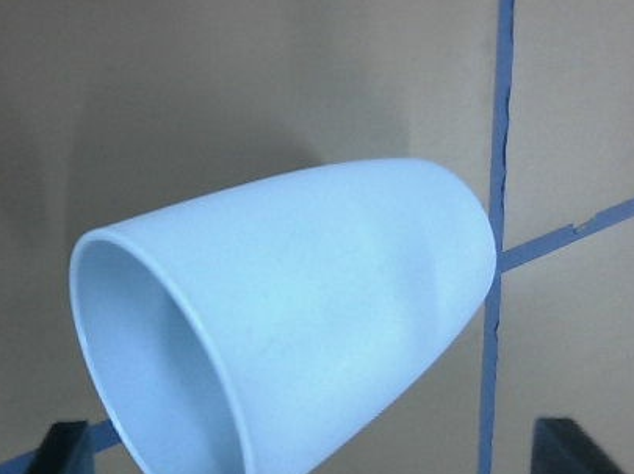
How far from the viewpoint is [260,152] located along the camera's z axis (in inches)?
8.78

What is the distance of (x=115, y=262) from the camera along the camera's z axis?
17.9 centimetres

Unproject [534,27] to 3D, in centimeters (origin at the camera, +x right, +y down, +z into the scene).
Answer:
(8.2, -8.0, 28.8)

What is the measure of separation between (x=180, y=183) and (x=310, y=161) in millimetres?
47

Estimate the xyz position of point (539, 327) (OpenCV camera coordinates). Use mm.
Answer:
(102, 42, 348)

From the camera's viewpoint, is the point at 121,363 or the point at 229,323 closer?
the point at 229,323

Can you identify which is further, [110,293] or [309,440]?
[110,293]

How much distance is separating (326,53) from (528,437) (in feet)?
0.76

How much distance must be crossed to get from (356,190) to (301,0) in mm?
70

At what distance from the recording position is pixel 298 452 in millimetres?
155

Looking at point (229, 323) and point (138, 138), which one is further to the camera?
point (138, 138)

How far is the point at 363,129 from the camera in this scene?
247 millimetres

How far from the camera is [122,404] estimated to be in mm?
187

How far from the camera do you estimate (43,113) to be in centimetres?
17.8

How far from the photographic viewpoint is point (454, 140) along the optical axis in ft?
0.91

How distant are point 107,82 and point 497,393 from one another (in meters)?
0.23

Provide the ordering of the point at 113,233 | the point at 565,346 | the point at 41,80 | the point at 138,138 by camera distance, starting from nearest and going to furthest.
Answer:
the point at 113,233
the point at 41,80
the point at 138,138
the point at 565,346

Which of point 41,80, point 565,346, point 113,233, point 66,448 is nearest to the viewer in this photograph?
point 66,448

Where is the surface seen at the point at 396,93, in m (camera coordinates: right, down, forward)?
(0.027, -0.049, 0.251)

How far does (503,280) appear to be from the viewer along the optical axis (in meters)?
0.32

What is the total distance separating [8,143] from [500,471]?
11.16 inches

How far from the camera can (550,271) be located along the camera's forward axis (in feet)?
1.12

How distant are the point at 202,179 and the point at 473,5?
12.0 cm
